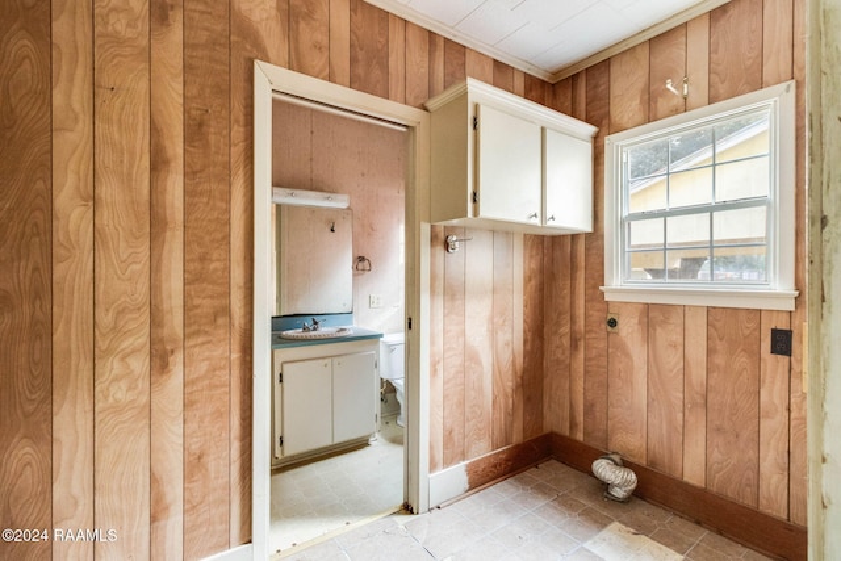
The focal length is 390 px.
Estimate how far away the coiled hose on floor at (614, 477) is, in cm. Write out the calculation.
Opposite edges: (601, 455), (629, 499)
Real span ≈ 29.2 cm
Span in the image = √((629 − 601)² + (499 − 455)²) = 52 px
Distance from the camera = focal length × real span / span in the image = 390 × 29.2 / 52 = 219.0 cm
